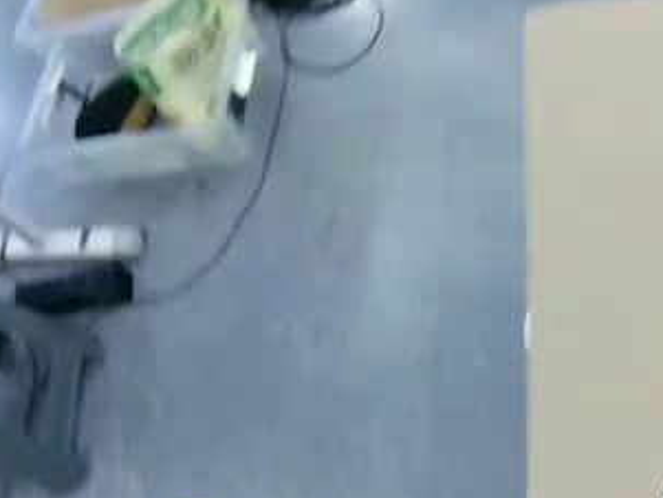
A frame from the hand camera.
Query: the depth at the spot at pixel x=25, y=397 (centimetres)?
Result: 186.5 cm
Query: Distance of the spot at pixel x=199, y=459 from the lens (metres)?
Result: 1.567 m
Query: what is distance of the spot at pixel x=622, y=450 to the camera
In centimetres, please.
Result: 36.4 cm
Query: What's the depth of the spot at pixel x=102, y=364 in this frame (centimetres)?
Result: 175.5 cm
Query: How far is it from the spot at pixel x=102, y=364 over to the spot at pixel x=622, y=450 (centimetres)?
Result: 155.1 cm
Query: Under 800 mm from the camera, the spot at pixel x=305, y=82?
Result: no
